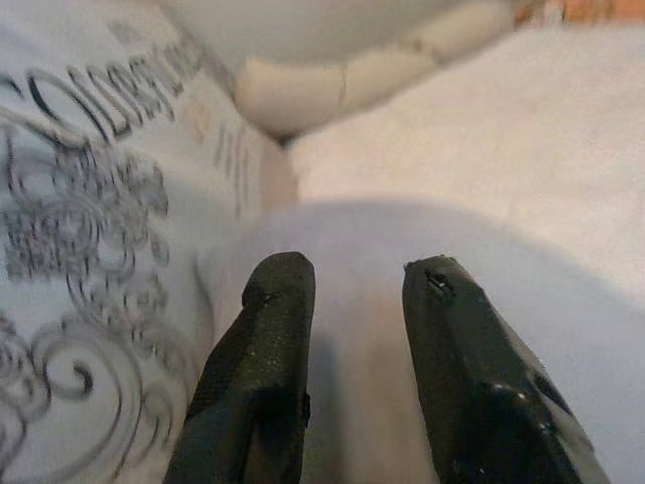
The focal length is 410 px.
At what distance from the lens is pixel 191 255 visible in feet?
0.96

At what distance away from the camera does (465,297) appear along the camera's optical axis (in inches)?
2.99

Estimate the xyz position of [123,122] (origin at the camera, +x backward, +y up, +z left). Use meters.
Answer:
(-0.323, 0.096, 0.159)

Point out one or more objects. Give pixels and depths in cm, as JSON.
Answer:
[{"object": "patterned bedspread", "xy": [91, 201], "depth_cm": 22.3}]

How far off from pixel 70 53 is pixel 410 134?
22.33 inches

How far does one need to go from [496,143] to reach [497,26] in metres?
0.59

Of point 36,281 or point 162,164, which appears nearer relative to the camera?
point 36,281

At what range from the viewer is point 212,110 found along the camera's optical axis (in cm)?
64.3

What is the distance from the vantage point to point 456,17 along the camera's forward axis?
102.0cm

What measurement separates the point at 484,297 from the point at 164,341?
0.18 m

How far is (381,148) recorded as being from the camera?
75.6 cm

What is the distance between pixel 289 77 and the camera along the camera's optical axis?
950 mm

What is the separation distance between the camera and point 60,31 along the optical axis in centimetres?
32.9

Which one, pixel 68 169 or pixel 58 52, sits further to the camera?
pixel 58 52

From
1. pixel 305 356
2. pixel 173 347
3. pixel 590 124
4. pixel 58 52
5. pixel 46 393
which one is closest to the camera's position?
pixel 305 356

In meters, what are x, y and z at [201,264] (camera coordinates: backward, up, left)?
(-0.299, -0.015, 0.090)

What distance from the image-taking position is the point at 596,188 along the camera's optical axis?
436 mm

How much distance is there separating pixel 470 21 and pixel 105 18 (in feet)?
2.84
